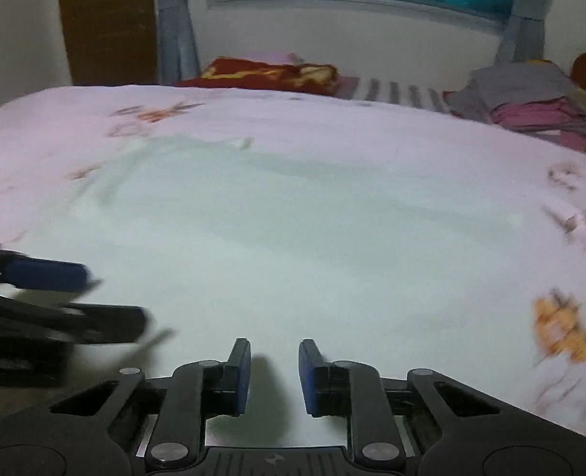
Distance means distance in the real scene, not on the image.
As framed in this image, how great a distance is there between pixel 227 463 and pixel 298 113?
0.444 m

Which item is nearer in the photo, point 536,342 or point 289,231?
point 536,342

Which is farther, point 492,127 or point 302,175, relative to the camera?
point 492,127

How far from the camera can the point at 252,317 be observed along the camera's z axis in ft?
0.637

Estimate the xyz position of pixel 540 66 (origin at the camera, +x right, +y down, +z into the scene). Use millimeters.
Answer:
(1092, -769, 1166)

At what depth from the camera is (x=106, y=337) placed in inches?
5.62

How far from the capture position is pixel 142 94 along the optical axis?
0.539 m

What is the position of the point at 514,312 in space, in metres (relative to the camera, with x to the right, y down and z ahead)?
(0.146, 0.046, 0.199)

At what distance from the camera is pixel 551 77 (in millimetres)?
1079

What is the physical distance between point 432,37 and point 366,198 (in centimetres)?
169.9

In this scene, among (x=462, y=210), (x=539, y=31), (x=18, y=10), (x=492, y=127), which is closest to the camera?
(x=462, y=210)

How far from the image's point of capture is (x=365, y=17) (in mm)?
1546

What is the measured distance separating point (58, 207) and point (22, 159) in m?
0.186

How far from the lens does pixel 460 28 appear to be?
1441 millimetres

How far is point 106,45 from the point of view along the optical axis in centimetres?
185.5

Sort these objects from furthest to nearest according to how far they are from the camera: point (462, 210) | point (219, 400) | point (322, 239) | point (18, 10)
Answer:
point (18, 10), point (462, 210), point (322, 239), point (219, 400)

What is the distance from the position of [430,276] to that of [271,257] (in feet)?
0.345

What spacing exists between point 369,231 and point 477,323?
10.2 centimetres

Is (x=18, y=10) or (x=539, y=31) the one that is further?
(x=18, y=10)

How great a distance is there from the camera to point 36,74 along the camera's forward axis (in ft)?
5.970

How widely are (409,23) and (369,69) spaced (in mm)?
338

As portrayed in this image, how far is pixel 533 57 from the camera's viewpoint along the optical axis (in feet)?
4.385

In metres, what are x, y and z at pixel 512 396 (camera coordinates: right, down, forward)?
(0.119, 0.082, 0.152)
